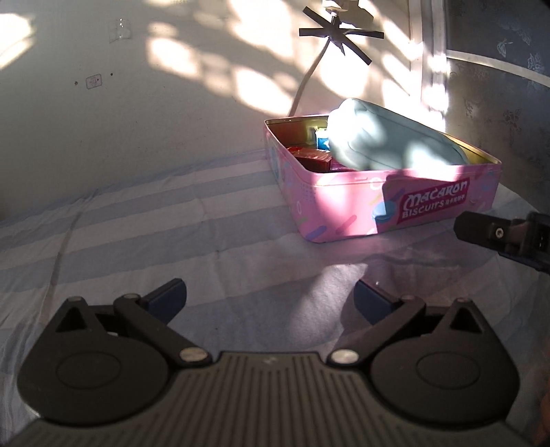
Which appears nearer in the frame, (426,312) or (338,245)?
(426,312)

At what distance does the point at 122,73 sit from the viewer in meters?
0.36

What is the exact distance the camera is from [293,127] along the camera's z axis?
1.583 feet

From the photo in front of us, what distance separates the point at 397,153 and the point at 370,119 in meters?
0.05

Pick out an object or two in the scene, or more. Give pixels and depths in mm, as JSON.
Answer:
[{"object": "blue striped sheet", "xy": [144, 220], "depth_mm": 312}, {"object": "soft pale blue pouch", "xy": [384, 141], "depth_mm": 276}, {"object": "pink tin box", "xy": [343, 203], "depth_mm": 224}]

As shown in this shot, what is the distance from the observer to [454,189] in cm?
23.7

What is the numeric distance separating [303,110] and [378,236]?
38.2 centimetres

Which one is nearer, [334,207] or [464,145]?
[334,207]

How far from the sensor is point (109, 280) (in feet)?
0.72

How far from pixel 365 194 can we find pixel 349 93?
1.413 ft

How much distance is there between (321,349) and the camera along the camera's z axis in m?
0.15

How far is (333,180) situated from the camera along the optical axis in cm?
21.1

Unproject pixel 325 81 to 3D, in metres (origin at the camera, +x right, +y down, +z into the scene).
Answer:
(0.124, -0.315, 0.500)

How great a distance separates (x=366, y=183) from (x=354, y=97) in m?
0.44

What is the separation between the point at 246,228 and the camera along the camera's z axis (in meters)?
0.28

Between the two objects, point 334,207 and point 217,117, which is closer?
point 334,207

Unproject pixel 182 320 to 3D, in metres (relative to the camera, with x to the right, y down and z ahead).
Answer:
(-0.069, 0.077, 0.182)

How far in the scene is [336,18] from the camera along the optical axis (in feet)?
1.36
